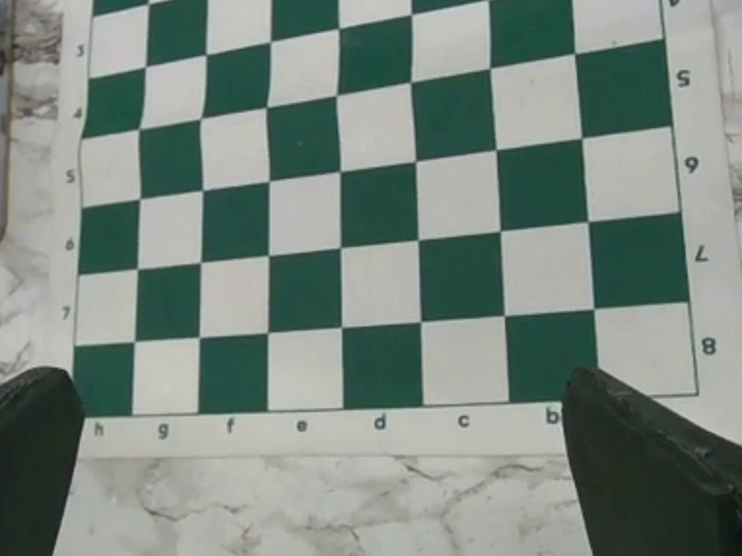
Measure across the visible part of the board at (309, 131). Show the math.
Physical span ≈ 33.2 cm
Edges: (60, 133), (722, 129)
Span in pixels = √((722 − 60)² + (133 − 129)²) = 662 px
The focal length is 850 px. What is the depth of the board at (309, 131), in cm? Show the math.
Depth = focal length × physical span ÷ span in pixels = 850 × 33.2 ÷ 662 = 42.6 cm
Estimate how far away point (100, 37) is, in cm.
46.6
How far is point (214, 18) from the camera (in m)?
0.441
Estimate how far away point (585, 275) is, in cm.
35.1
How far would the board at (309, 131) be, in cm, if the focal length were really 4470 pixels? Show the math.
Depth = focal length × physical span ÷ span in pixels = 4470 × 33.2 ÷ 662 = 224.2 cm
